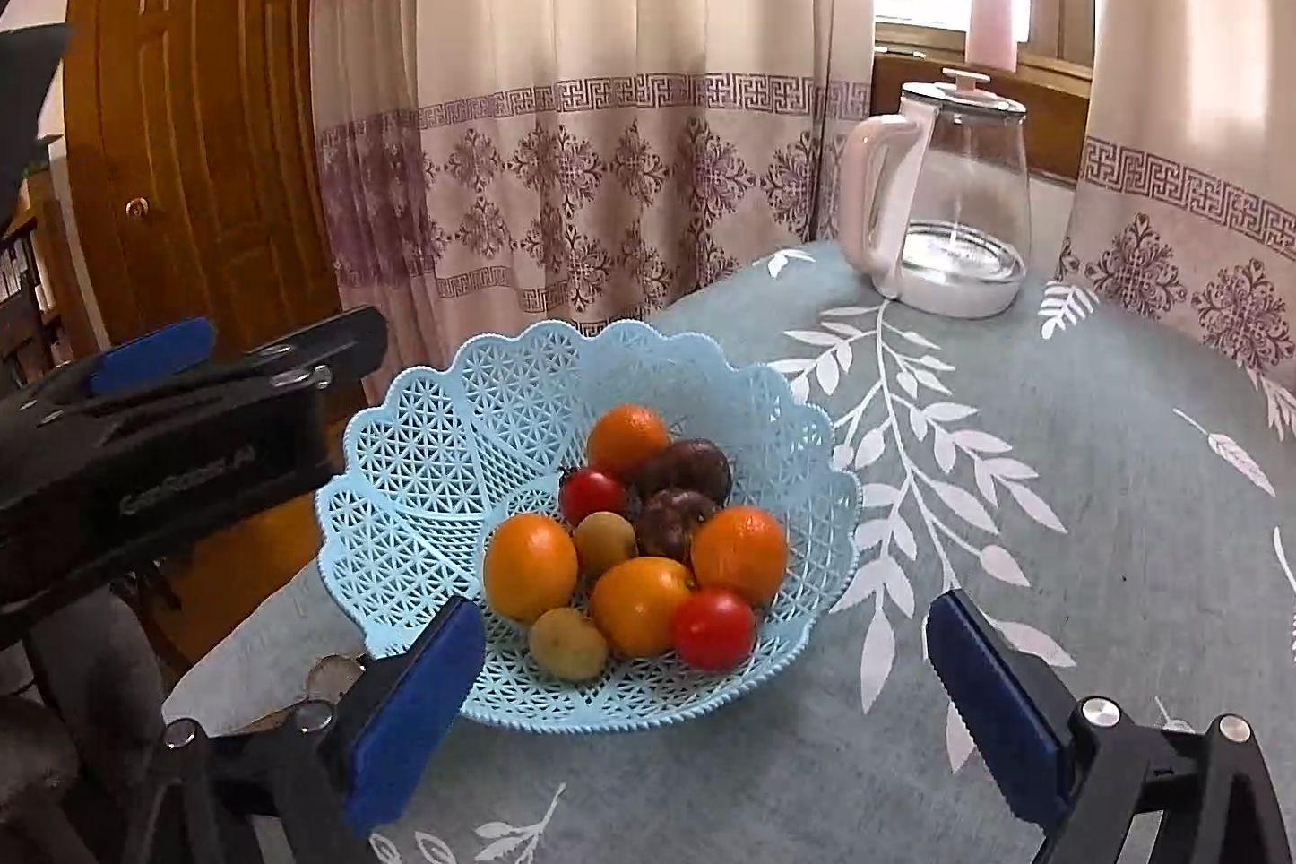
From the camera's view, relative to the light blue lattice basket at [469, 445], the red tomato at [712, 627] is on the right.
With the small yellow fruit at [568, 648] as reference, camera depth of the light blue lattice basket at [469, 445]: farther.
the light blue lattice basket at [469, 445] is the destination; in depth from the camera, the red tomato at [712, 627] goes farther
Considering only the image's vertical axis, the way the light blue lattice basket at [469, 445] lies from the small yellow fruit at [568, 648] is up.
